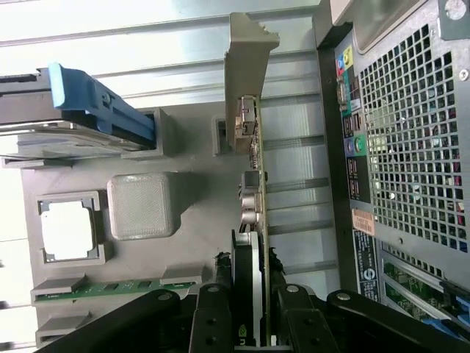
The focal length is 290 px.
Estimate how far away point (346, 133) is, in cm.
24.6
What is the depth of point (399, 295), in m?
0.227
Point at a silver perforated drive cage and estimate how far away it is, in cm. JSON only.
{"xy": [408, 99], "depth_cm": 16.3}
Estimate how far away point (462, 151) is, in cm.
12.9
